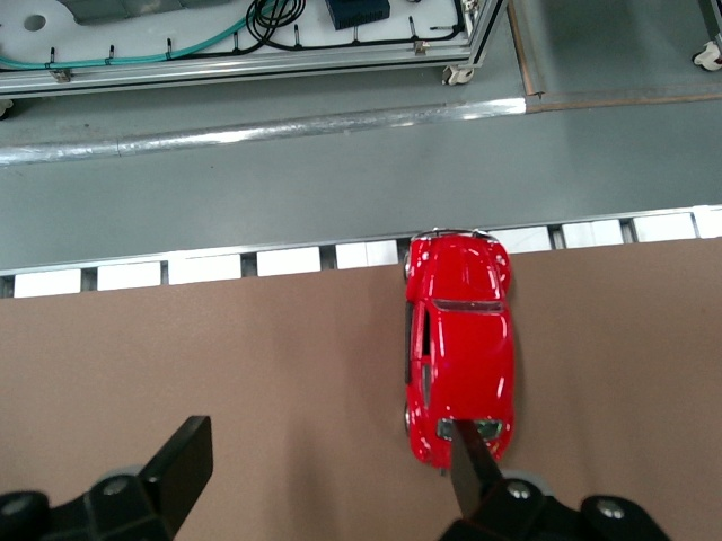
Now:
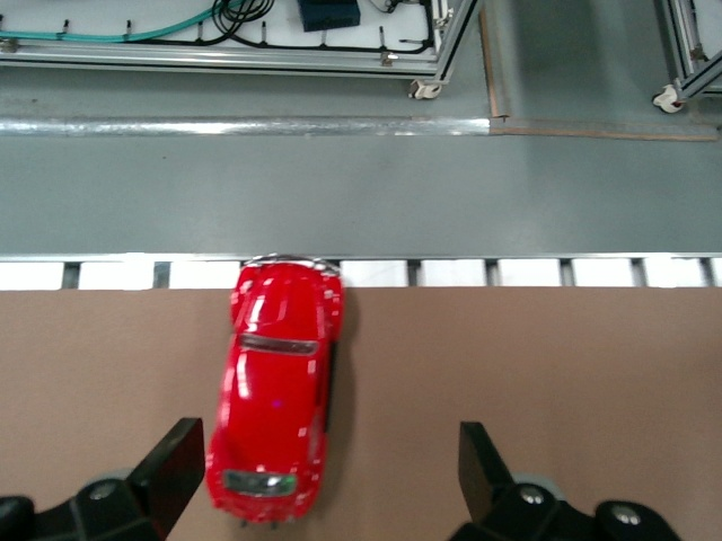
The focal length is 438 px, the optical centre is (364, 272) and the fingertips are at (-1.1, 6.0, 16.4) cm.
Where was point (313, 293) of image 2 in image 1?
[487, 259]
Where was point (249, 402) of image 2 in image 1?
[452, 359]
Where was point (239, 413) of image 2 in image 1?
[445, 369]
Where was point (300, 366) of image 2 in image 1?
[494, 323]
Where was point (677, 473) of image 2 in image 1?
out of view
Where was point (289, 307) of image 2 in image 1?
[469, 272]
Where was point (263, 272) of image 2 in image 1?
[435, 243]
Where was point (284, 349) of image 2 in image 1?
[476, 310]
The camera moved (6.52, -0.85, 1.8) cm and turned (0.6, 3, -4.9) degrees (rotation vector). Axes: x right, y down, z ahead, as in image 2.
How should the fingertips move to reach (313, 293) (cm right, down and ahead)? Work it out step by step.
Same point in image 1: (487, 259)
Lens distortion: small
With the camera's turn undone = (487, 259) rotated by (-0.6, -3, 4.9) degrees = (463, 273)
Disparity in x = 463 - 313 = 150 px
Pixels from centre = 463 - 364 = 99 px
Depth = (focal length * move right - pixels from centre * move ahead) / disparity = (438 * 6.52 - 99 * 1.8) / 150 = (2855.76 - 178.2) / 150 = 2677.56 / 150 = 17.9 cm
Right of the camera = (x - centre x) * depth / focal length = (313 - 364) * 17.9 / 438 = -2.1 cm
Down from the camera = (y - centre y) * depth / focal length = (293 - 272) * 17.9 / 438 = 0.9 cm
Offset = (right, down, depth) - fingertips = (-2.1, 0.9, 17.9) - (-1.1, 6.0, 16.4) = (-1.0, -5.1, 1.5) cm
Between the fingers? no
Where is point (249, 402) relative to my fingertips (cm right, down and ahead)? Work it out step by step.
Same point in image 1: (452, 359)
Lens distortion: small
With the camera's turn undone = (452, 359) rotated by (-0.6, -3, 4.9) degrees = (421, 369)
Disparity in x = 421 - 249 = 172 px
Pixels from centre = 421 - 364 = 57 px
Depth = (focal length * move right - pixels from centre * move ahead) / disparity = (438 * 6.52 - 57 * 1.8) / 172 = (2855.76 - 102.6) / 172 = 2753.16 / 172 = 16.0 cm
Right of the camera = (x - centre x) * depth / focal length = (249 - 364) * 16.0 / 438 = -4.2 cm
Down from the camera = (y - centre y) * depth / focal length = (402 - 272) * 16.0 / 438 = 4.7 cm
Offset = (right, down, depth) - fingertips = (-4.2, 4.7, 16.0) - (-1.1, 6.0, 16.4) = (-3.1, -1.3, -0.4) cm
Between the fingers? maybe
